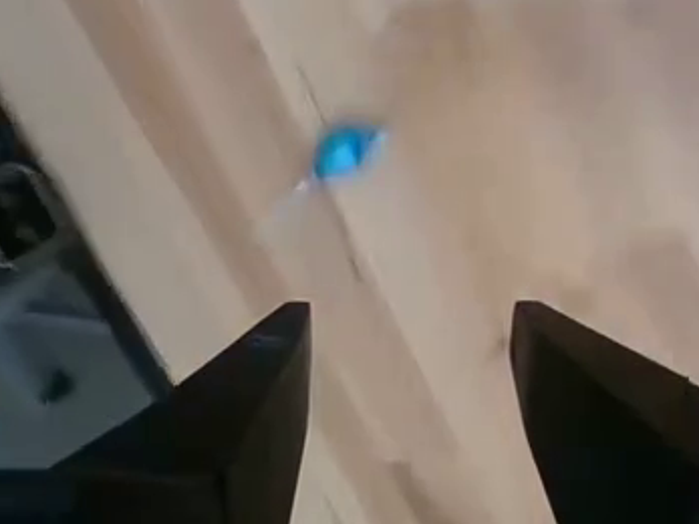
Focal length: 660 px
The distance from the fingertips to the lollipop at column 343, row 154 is 0.188 m.
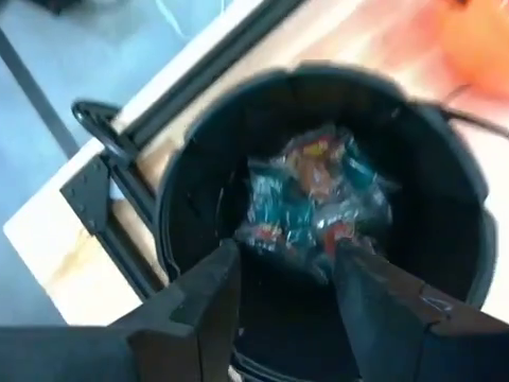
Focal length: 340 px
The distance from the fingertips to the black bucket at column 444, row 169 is 0.117 m.
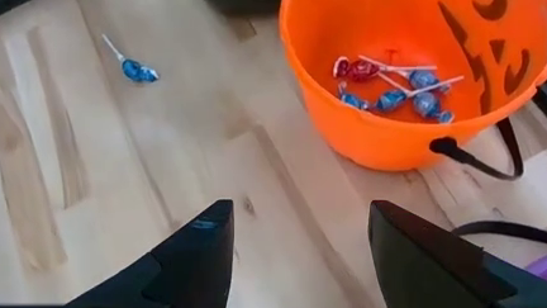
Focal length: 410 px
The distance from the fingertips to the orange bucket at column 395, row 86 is 0.312 m.
